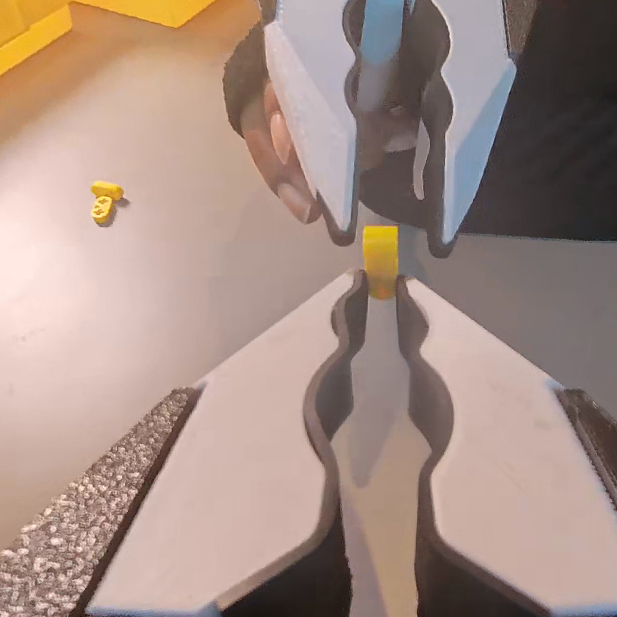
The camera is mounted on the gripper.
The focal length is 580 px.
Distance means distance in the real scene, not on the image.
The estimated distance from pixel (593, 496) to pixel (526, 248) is 23 centimetres.
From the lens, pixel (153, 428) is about 9 centimetres away.
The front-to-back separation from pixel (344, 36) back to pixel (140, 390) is 7 centimetres.
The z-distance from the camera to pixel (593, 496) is 7 centimetres.
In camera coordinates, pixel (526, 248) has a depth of 28 centimetres.
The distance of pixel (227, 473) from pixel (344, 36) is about 13 centimetres.
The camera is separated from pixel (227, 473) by 8 centimetres.
